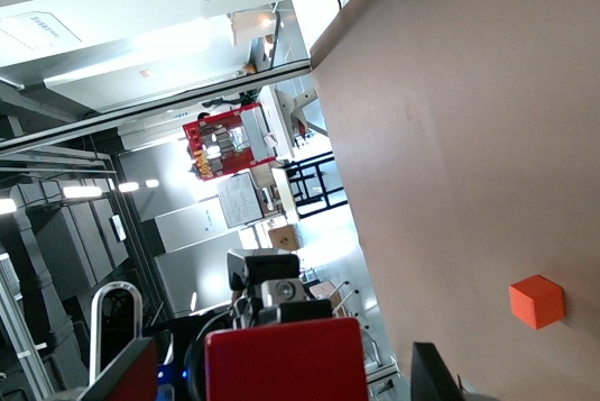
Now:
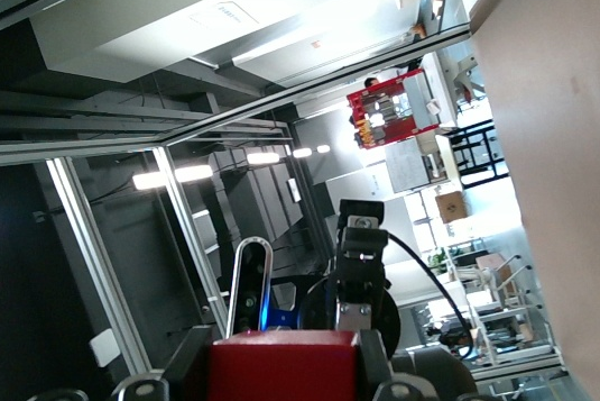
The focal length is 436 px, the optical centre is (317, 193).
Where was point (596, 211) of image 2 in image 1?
[427, 224]
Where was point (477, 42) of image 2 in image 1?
[317, 76]
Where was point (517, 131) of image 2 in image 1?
[356, 158]
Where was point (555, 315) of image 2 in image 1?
[392, 325]
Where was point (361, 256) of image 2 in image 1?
moved
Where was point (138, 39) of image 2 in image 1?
out of view
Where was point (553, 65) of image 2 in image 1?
[390, 97]
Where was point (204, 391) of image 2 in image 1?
on the gripper
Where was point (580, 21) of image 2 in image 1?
[414, 58]
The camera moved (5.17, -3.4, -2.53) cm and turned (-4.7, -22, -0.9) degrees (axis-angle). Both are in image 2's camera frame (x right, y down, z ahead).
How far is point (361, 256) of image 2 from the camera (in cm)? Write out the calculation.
In image 1: it moved, so can't triangulate
Depth ≈ 28.3 cm
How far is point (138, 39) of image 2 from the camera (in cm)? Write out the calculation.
In image 1: out of view, so can't triangulate
Depth ≈ 312.1 cm
